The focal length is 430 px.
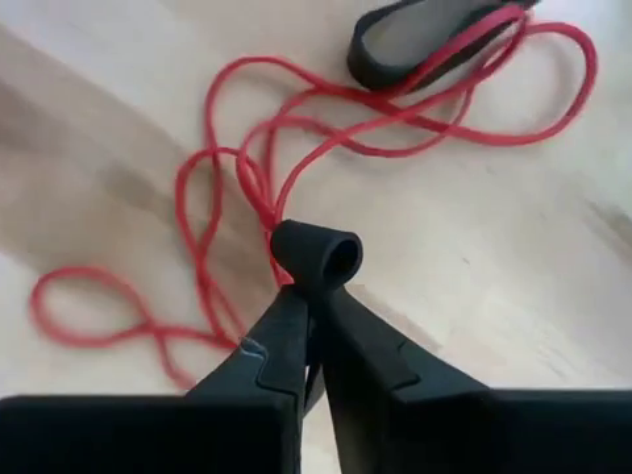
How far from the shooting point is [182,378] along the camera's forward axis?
0.142 m

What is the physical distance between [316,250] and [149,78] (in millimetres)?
75

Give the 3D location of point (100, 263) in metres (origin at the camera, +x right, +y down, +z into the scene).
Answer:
(-0.068, 0.009, 0.130)

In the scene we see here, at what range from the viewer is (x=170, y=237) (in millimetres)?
133

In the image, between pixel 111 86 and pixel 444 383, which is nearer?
pixel 444 383

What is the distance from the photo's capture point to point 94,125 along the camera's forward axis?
12.2cm

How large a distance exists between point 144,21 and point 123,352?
0.339 feet

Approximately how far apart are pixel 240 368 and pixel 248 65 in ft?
0.313

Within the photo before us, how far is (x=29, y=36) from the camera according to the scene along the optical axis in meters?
0.115

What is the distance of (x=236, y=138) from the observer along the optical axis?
0.131m

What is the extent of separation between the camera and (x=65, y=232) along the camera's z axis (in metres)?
0.127

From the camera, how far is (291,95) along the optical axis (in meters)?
0.131

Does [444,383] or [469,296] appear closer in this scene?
[444,383]

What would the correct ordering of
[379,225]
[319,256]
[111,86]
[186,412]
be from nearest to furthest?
[186,412] → [319,256] → [111,86] → [379,225]

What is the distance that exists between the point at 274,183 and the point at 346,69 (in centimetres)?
4.2

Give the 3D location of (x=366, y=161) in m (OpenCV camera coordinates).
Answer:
(0.016, -0.024, 0.139)

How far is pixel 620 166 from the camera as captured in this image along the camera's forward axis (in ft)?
0.507

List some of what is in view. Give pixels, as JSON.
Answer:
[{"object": "tangled red rubber band", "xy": [202, 198]}, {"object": "black band", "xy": [425, 33]}]
